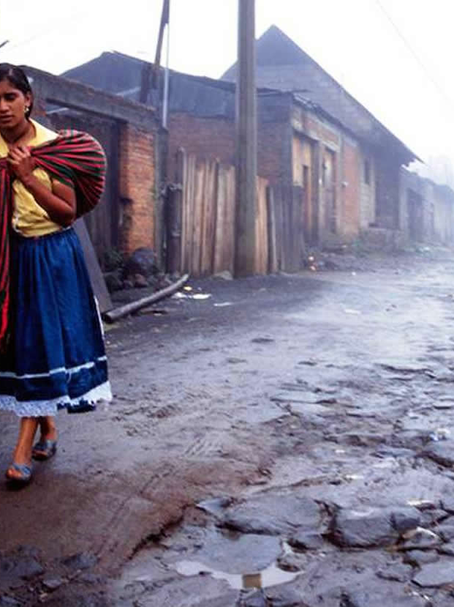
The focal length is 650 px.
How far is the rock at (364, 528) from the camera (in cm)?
201.6
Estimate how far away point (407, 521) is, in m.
2.082
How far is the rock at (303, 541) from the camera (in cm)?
195.7
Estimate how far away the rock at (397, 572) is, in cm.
175.7
